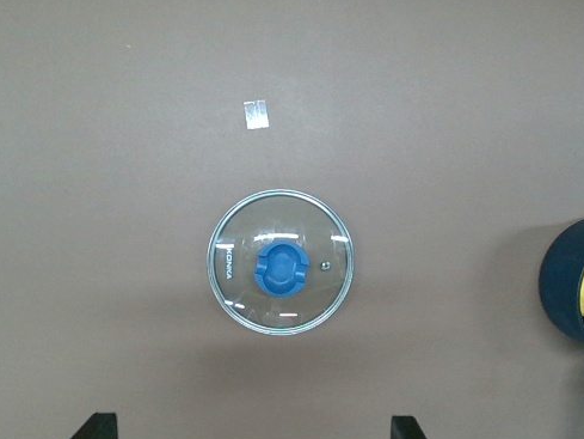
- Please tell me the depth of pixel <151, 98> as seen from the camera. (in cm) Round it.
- 52 cm
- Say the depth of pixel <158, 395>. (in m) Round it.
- 0.54 m
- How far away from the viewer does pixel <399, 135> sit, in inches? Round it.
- 21 in
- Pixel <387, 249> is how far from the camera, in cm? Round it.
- 55 cm
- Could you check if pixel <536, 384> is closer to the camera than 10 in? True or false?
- false
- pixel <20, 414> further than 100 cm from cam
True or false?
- false
